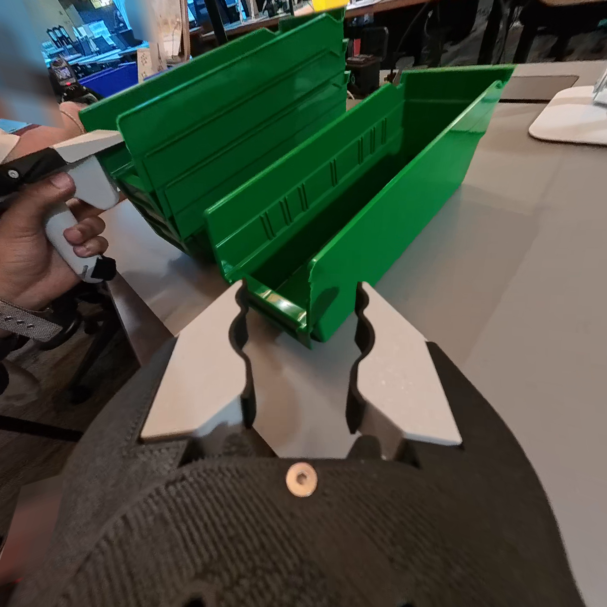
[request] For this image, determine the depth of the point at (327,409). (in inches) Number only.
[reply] 7
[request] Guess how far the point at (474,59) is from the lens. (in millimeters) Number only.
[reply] 2365
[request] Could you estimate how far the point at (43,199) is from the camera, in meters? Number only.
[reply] 0.23
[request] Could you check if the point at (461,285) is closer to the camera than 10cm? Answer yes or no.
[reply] No.
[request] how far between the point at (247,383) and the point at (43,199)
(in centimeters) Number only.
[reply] 29
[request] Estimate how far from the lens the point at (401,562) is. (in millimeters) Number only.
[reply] 40
